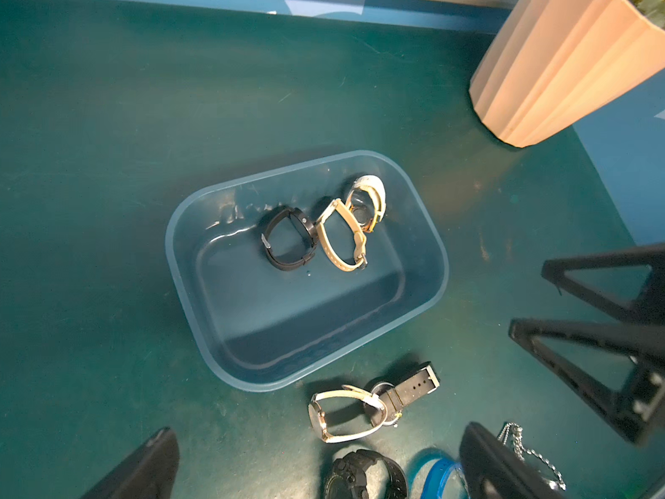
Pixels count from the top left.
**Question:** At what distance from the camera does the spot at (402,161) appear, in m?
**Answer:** Depth: 0.393 meters.

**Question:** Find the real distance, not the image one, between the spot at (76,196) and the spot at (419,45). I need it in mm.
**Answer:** 513 millimeters

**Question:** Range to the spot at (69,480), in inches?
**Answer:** Somewhere near 7.5 inches.

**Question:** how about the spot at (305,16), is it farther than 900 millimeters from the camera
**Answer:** Nope

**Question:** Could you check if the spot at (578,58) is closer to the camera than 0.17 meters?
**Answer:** Nope

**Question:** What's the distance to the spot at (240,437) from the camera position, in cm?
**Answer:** It's 23.6 centimeters away.

